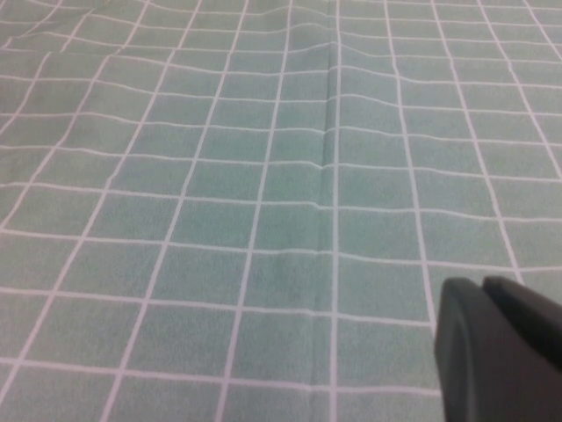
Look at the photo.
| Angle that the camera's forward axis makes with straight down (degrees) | 47 |
